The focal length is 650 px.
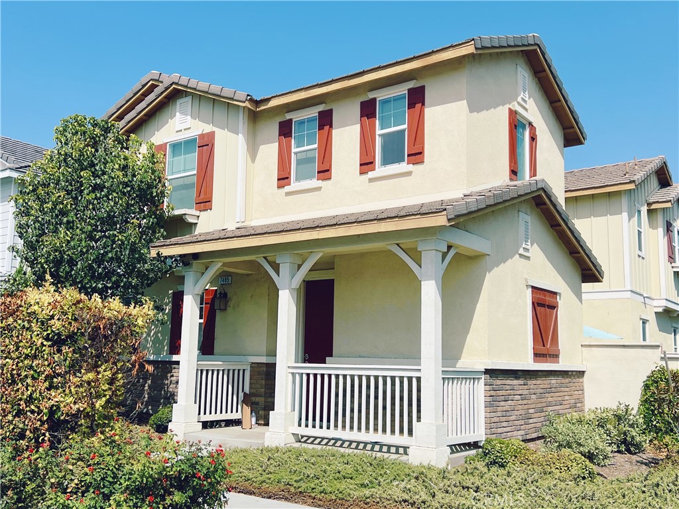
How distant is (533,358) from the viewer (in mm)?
11938

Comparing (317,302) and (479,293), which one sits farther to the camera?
(317,302)

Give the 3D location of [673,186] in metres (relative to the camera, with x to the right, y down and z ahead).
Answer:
(11.42, -2.32, 22.27)

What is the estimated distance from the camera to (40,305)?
26.2 ft

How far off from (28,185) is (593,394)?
12.4 metres

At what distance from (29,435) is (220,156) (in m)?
7.81

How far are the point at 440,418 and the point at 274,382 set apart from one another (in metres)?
5.05

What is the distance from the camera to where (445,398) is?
30.8 feet

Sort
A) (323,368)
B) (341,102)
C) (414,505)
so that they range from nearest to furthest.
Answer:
(414,505), (323,368), (341,102)

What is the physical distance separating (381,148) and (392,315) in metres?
3.16

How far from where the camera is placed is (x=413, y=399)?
29.8 ft

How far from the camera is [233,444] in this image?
10531 mm

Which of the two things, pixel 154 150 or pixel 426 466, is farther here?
pixel 154 150

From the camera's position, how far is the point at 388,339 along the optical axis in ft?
37.7

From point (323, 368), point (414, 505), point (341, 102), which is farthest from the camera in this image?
point (341, 102)

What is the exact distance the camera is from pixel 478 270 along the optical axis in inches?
423

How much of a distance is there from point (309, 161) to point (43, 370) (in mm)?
7002

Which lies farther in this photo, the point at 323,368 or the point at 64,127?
the point at 64,127

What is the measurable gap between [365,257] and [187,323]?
3549 mm

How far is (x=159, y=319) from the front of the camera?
13516mm

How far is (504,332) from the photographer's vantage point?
11.1 m

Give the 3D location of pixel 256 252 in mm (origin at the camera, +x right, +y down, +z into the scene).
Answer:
(-1456, -41, 11391)

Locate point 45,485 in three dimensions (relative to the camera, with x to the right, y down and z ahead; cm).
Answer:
(-272, 214, 602)
